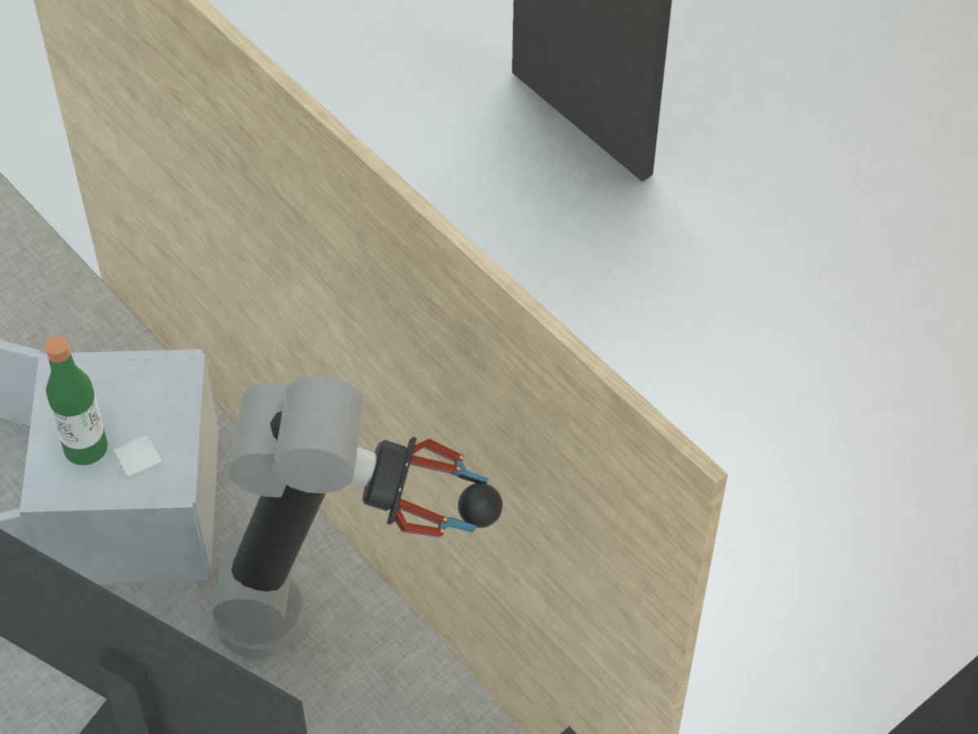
Depth estimate for the tile at pixel (138, 457), please. [m]

2.65

In this picture, how far from the camera is the spot at pixel (106, 572)? [m]

2.74

How far from the camera would you say the ball at pixel (480, 505) is? [m]

2.42

Which one is closer up, the spot at pixel (207, 548) or the spot at pixel (861, 161)?

spot at pixel (207, 548)

The spot at pixel (304, 192) is it farther from camera than the spot at pixel (269, 333)? Write 1 for yes and 0 for no.

0

Is the bottle at pixel (73, 406) less than 2 meters from the camera? Write 1 for yes and 0 for no.

0

The spot at pixel (201, 539) or the spot at pixel (144, 636), which one's closer?

spot at pixel (144, 636)

If you measured straight from the spot at pixel (144, 636) to the bottle at pixel (73, 406) with a ruler, what would you get? [m]

0.39

